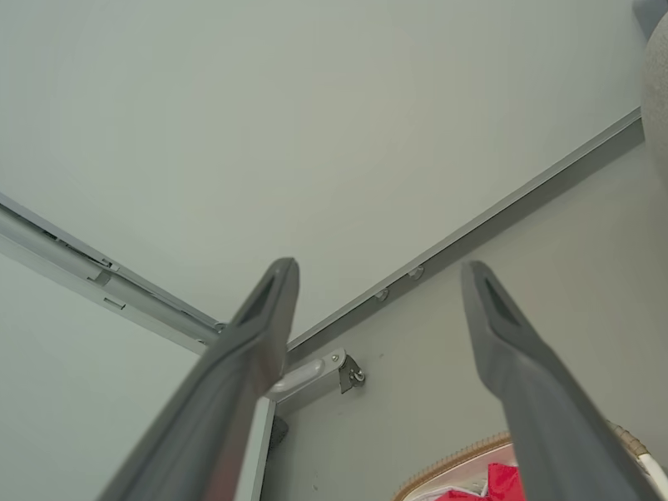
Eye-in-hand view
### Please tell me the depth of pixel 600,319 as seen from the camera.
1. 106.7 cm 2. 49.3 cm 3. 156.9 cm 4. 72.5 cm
2. 49.3 cm

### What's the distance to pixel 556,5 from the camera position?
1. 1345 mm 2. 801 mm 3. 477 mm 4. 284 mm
3. 477 mm

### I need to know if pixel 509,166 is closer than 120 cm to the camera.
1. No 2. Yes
2. Yes

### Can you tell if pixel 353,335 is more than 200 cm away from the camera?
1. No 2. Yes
1. No

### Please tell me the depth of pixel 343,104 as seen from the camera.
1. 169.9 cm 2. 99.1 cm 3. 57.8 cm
3. 57.8 cm

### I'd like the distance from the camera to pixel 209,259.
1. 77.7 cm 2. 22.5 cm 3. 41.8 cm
1. 77.7 cm

